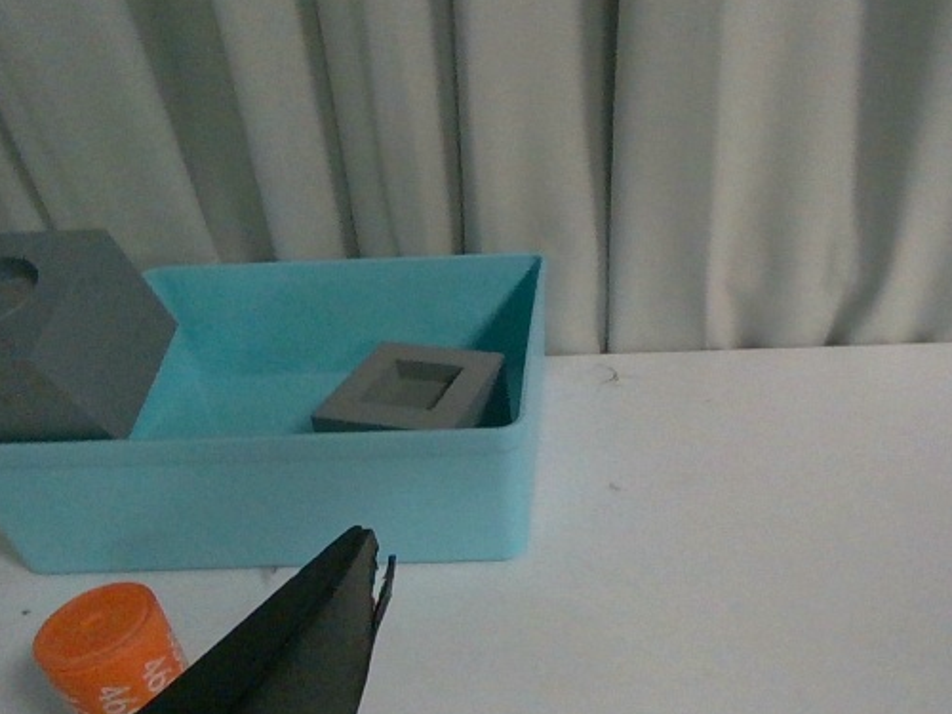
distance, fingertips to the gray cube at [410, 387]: 40.7 centimeters.
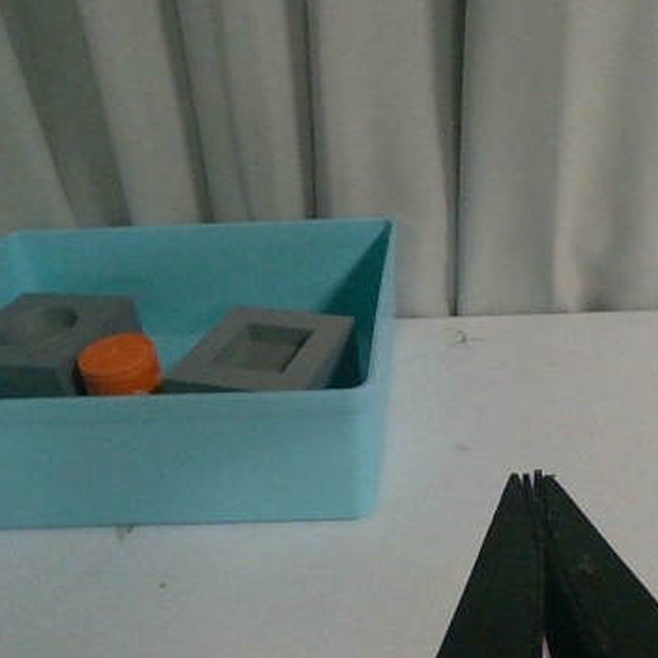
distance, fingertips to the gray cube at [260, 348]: 40.6 centimeters.
